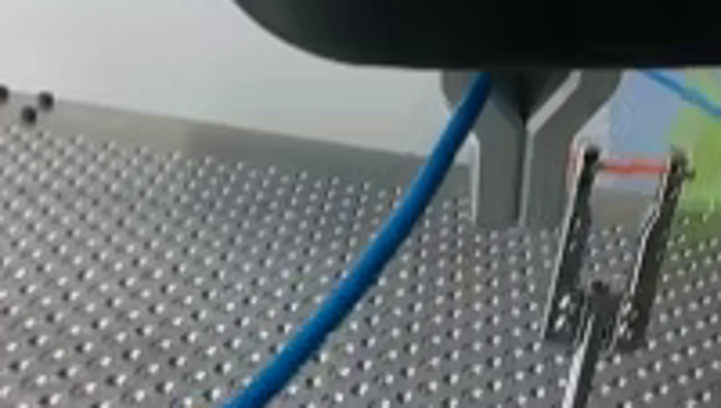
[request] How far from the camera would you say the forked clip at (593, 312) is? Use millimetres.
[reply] 325 mm
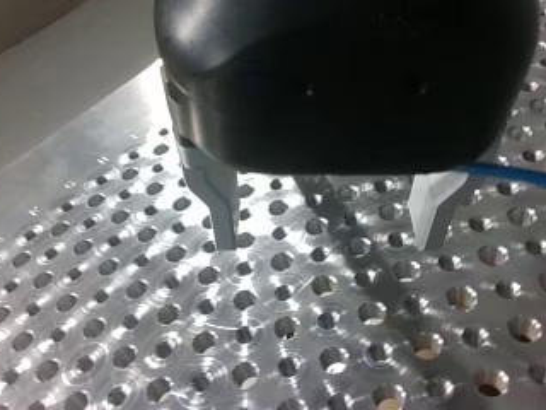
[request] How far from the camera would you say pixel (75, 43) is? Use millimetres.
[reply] 2160 mm
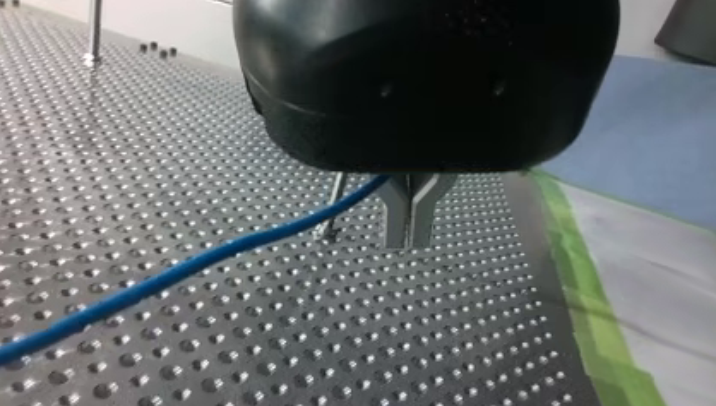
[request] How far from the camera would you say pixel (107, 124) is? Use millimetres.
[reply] 474 mm
